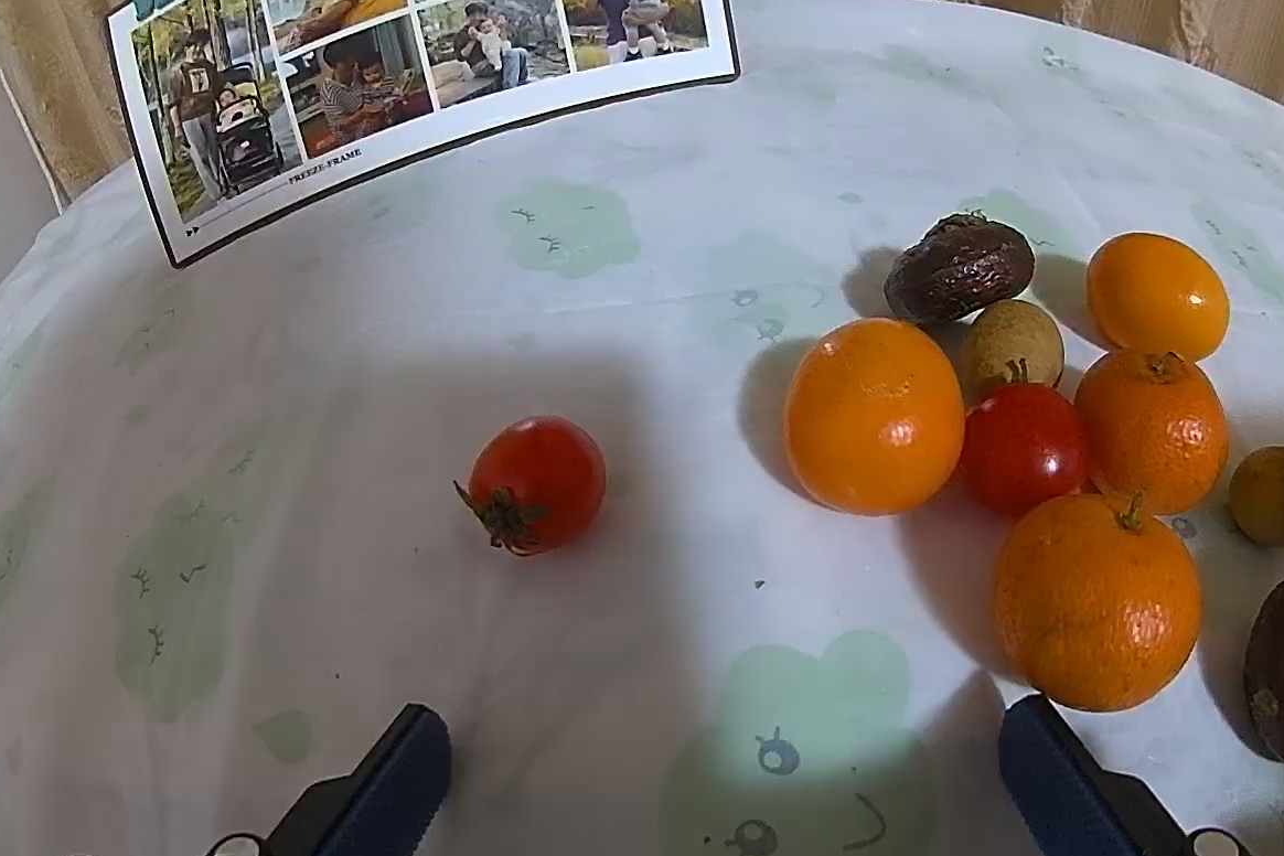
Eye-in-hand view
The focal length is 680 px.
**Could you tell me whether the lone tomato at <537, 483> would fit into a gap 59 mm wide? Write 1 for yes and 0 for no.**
1

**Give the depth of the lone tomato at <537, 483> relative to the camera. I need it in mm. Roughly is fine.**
122 mm.

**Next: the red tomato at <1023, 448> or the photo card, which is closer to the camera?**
The red tomato.

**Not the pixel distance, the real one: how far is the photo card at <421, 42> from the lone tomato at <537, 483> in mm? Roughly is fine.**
247 mm.

